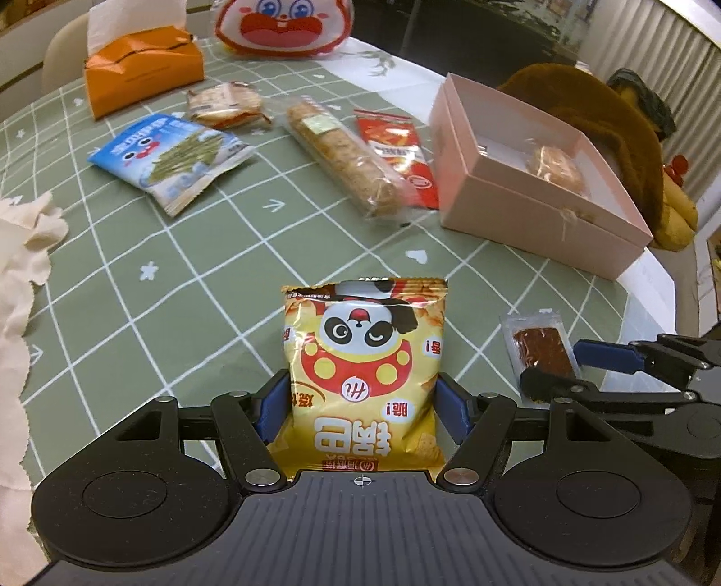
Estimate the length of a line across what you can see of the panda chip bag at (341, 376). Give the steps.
Actual size ≈ 6.2 cm
Opposite edges: (289, 376), (437, 378)
Size in pixels = √((437 − 289)² + (378 − 376)²) = 148 px
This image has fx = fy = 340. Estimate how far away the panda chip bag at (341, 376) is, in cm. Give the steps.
Depth = focal length × actual size ÷ size in pixels = 340 × 6.2 ÷ 148 = 14.2 cm
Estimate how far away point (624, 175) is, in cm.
48.6
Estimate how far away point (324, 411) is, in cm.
12.9
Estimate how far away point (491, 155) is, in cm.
34.0
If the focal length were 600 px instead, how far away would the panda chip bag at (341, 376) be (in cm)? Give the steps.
Depth = focal length × actual size ÷ size in pixels = 600 × 6.2 ÷ 148 = 25.1 cm
